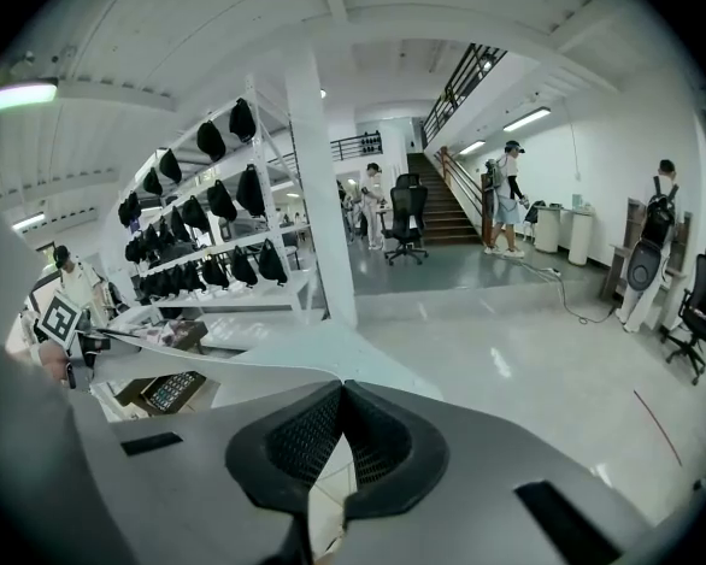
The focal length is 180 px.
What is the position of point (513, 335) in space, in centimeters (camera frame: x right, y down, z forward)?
(135.1, 42.8, 120.9)

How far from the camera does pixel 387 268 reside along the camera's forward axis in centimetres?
235.7

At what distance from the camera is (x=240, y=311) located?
6.718ft

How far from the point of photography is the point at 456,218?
11.097ft

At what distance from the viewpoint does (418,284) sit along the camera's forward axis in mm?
1771

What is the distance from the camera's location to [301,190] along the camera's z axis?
4.248ft

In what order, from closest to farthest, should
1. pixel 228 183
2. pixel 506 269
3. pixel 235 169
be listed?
pixel 235 169
pixel 228 183
pixel 506 269

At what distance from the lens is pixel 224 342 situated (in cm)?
145.9

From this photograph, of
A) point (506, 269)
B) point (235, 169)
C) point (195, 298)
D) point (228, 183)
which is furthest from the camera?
point (506, 269)

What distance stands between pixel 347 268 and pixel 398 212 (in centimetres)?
112.9

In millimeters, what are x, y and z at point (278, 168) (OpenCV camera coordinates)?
(-485, -764, 1057)

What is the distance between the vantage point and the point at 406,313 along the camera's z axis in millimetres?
1731

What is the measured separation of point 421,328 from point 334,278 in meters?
0.883

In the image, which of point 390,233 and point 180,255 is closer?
point 180,255

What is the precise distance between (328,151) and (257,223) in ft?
2.712

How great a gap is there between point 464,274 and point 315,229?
1638 millimetres

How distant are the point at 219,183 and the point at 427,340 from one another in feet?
5.943

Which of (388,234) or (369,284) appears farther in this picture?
(388,234)

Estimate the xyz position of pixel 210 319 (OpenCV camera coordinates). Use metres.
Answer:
(-1.826, 0.462, 1.948)

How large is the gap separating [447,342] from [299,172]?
5.723 feet

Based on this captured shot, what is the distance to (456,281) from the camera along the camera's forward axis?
173.4 cm

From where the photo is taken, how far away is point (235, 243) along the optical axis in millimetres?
1007

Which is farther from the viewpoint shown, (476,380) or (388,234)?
(388,234)
